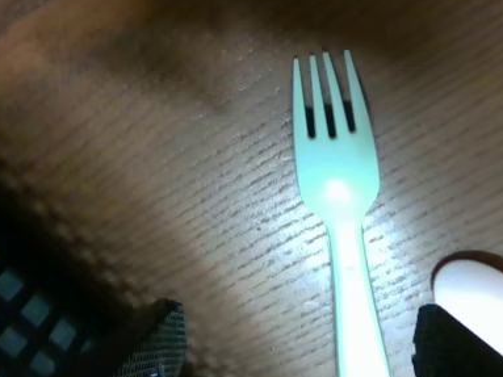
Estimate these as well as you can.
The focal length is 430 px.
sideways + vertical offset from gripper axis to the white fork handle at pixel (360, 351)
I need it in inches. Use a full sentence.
In the end effector's frame, pointing the fingers straight at the white fork handle at pixel (360, 351) calls for a shift of 1.0 in to the right and 2.7 in down.
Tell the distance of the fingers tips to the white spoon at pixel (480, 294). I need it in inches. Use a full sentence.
The separation between the fingertips and the white spoon at pixel (480, 294) measures 3.9 in.
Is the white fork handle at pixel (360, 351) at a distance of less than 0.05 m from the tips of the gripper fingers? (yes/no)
No
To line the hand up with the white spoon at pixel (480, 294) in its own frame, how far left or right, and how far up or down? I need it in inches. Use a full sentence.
To line the gripper up with the white spoon at pixel (480, 294) in its own frame, it should move 2.8 in to the right and 1.5 in down.
